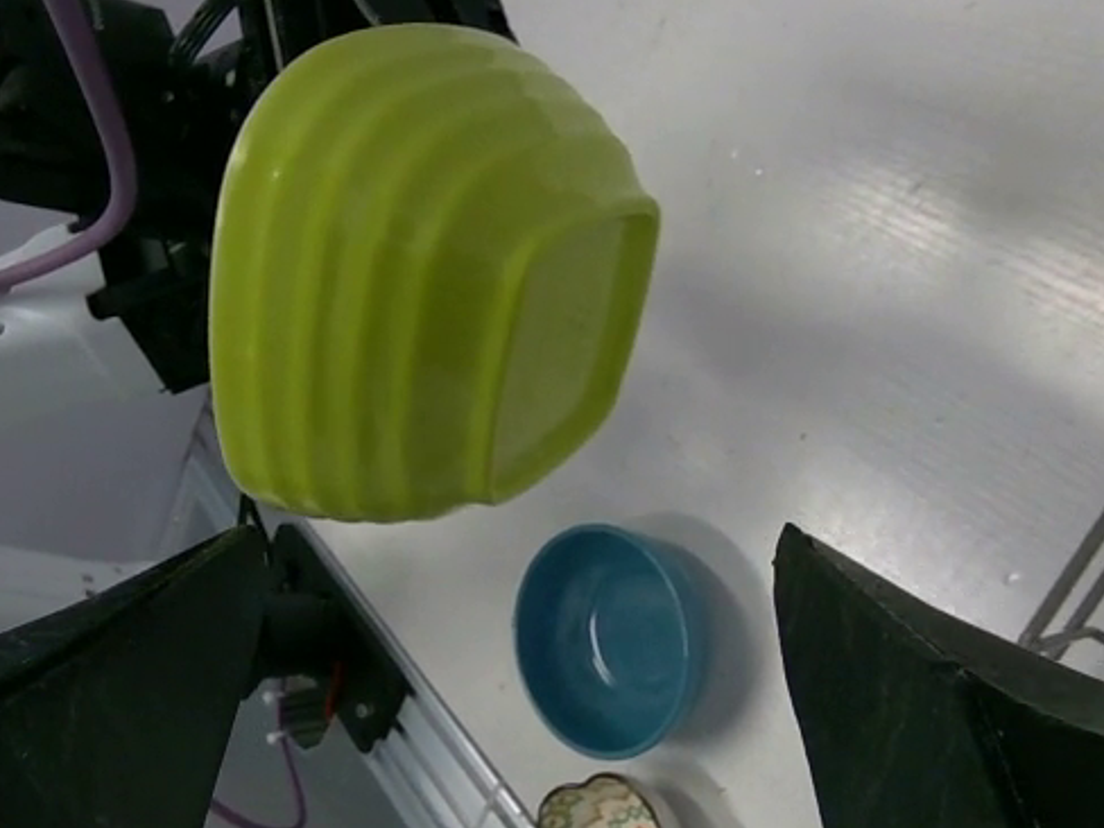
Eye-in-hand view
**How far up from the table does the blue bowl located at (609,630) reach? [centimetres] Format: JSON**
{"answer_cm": 4.1}

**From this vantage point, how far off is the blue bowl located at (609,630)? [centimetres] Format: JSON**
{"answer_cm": 48.7}

